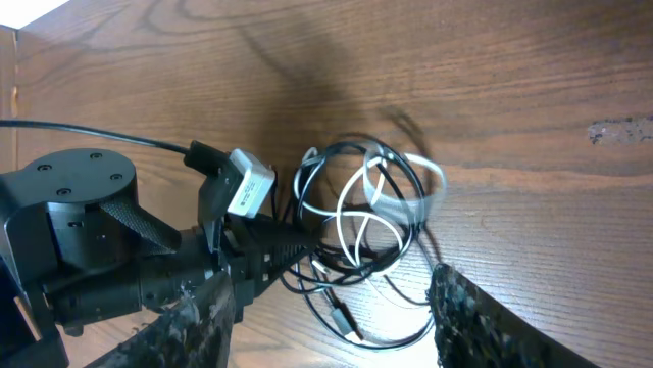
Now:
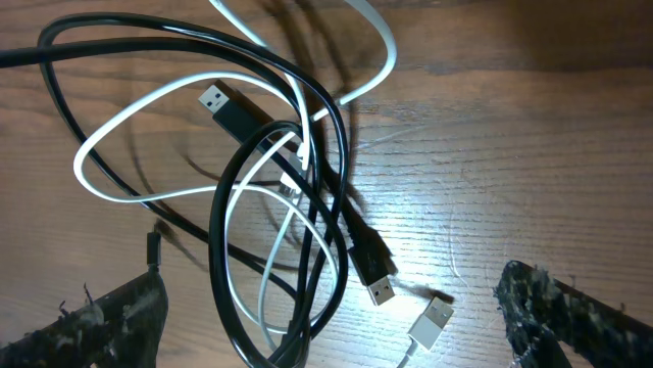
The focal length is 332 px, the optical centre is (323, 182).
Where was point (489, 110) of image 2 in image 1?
[495, 188]
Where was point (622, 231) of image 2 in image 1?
[581, 265]
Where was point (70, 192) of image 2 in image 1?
hidden
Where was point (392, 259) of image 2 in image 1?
hidden
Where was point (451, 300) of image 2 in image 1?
hidden
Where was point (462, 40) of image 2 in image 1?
[479, 152]
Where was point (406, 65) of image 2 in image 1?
[450, 162]
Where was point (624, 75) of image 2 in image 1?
[564, 174]
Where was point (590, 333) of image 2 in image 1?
on the gripper
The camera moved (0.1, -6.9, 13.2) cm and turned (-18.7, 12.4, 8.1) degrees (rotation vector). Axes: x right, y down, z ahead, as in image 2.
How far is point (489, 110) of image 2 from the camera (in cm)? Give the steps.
Same point in image 1: (495, 188)
Lens distortion: small
Without the rotation = (495, 188) rotated by (18.7, -12.4, -8.1) degrees = (410, 61)
Disparity in x = 410 - 489 = -79 px
Pixels from centre = 410 - 323 = 87 px
Depth = (focal length * move right - pixels from centre * move ahead) / disparity = (332 * 0.1 - 87 * 13.2) / (-79) = (33.2 - 1148.4) / (-79) = -1115.2 / (-79) = 14.1 cm
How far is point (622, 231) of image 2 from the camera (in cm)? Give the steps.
Same point in image 1: (581, 265)
Lens distortion: small
Without the rotation = (581, 265) rotated by (18.7, -12.4, -8.1) degrees = (480, 124)
Disparity in x = 480 - 622 = -142 px
Pixels from centre = 480 - 323 = 157 px
Depth = (focal length * move right - pixels from centre * move ahead) / disparity = (332 * 0.1 - 157 * 13.2) / (-142) = (33.2 - 2072.4) / (-142) = -2039.2 / (-142) = 14.4 cm
